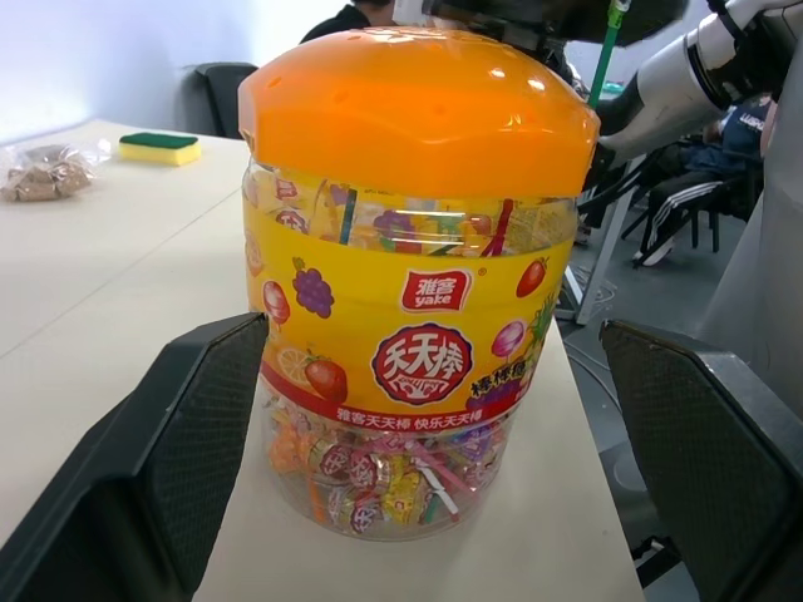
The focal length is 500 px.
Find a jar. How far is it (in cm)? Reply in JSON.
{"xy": [422, 159], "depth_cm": 11.8}
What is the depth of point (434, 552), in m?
0.217
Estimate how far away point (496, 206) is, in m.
0.132
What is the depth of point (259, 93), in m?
0.132
